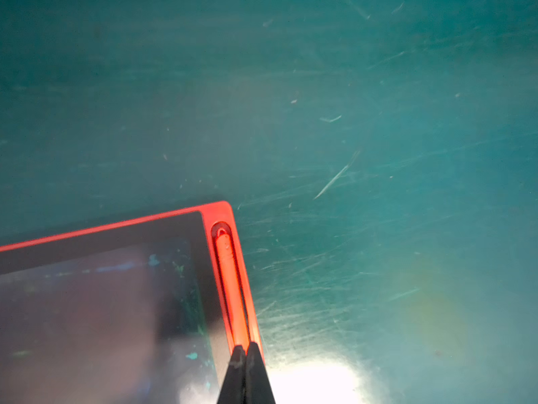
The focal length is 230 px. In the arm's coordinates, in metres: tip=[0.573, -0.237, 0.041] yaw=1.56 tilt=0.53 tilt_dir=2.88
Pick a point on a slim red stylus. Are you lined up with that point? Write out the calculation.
Slim red stylus: pixel (230, 279)
Spot straight below the gripper: (241, 330)
Gap right in the image ≈ -0.005 m
Gap up in the image ≈ 0.023 m
Image right, in the arm's axes = (cos(yaw), sin(yaw)) = (cos(1.56), sin(1.56)) = (0.011, 1.000)
Image up, in the arm's axes = (-sin(yaw), cos(yaw)) = (-1.000, 0.011)
Move = gap right × image right + gap up × image up = -0.005 × (0.011, 1.000) + 0.023 × (-1.000, 0.011) = (-0.023, -0.005) m
New position = tip + move = (0.573, -0.237) + (-0.023, -0.005) = (0.550, -0.242) m
Length of the move = √((-0.023)² + (-0.005)²) = 0.024 m
Lined up (within 0.02 m)? 0.024 ≥ 0.02, so no
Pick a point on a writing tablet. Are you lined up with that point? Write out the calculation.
Writing tablet: pixel (219, 211)
Spot straight below the gripper: (241, 330)
Gap right in the image ≈ -0.012 m
Gap up in the image ≈ 0.055 m
Image right, in the arm's axes = (cos(yaw), sin(yaw)) = (cos(1.56), sin(1.56)) = (0.011, 1.000)
Image up, in the arm's axes = (-sin(yaw), cos(yaw)) = (-1.000, 0.011)
Move = gap right × image right + gap up × image up = -0.012 × (0.011, 1.000) + 0.055 × (-1.000, 0.011) = (-0.055, -0.011) m
New position = tip + move = (0.573, -0.237) + (-0.055, -0.011) = (0.518, -0.248) m
Length of the move = √((-0.055)² + (-0.011)²) = 0.056 m
Lined up (within 0.02 m)? 0.056 ≥ 0.02, so no
